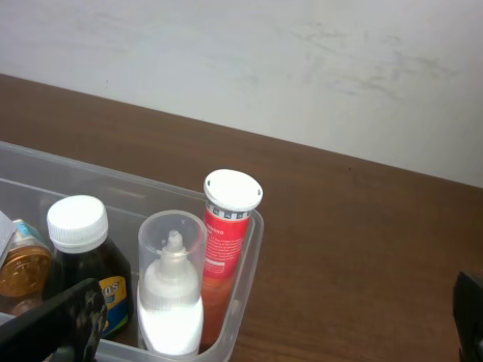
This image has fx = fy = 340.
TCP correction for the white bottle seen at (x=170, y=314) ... 4.7 cm to the left; 6.2 cm down
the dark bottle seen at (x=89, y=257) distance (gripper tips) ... 14.8 cm
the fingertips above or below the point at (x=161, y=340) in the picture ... above
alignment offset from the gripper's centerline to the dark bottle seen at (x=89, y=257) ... 10.5 cm to the left; 5.7 cm down
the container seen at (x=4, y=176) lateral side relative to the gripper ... left
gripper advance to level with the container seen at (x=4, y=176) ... 17.1 cm
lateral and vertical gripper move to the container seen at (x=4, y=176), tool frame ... 21.3 cm to the left; 4.3 cm down
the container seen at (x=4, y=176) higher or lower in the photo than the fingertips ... higher
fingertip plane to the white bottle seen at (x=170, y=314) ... 5.0 cm
